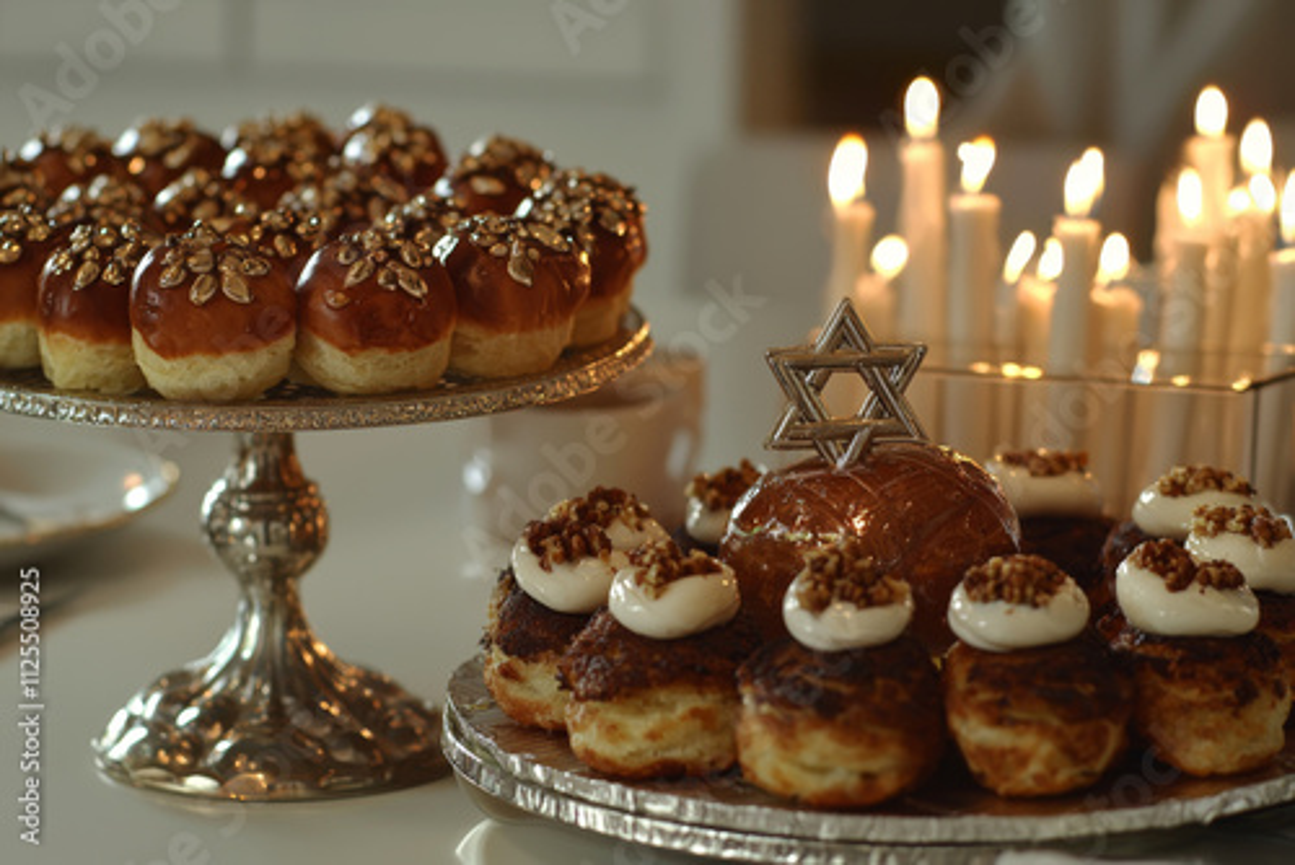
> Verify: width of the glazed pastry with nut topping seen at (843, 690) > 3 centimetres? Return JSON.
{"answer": true}
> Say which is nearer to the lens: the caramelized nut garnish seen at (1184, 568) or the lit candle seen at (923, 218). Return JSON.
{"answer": "caramelized nut garnish"}
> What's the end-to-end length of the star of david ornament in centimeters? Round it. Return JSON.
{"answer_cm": 6}
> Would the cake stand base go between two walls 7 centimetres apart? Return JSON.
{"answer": false}
